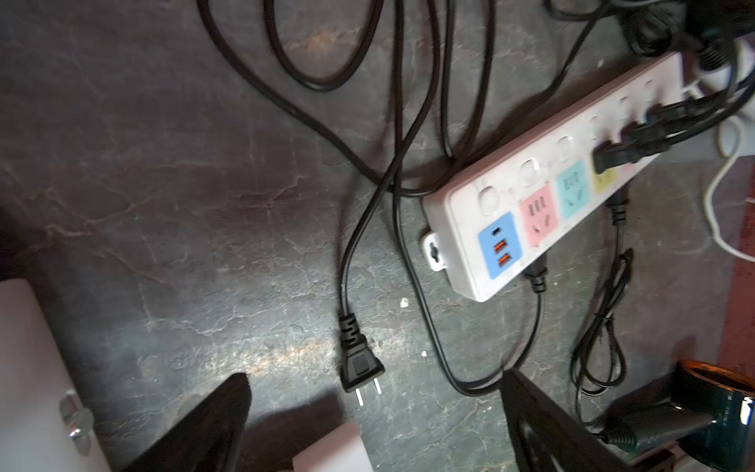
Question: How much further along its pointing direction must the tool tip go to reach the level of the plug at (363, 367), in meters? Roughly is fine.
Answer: About 0.05 m.

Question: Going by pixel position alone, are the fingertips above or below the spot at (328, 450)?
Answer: Above.

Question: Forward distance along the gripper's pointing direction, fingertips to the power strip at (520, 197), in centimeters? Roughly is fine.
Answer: About 11 cm.

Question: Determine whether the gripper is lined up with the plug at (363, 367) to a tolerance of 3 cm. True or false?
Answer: False.

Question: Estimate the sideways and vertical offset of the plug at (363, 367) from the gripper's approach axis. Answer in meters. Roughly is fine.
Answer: 0.01 m left, 0.06 m down.

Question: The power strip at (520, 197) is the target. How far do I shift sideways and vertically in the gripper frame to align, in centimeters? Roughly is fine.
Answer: 10 cm right, 3 cm up.

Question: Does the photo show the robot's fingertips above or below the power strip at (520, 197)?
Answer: Below.

